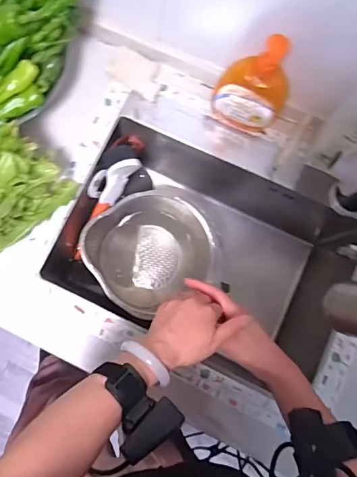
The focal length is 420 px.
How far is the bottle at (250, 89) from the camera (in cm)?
62.7
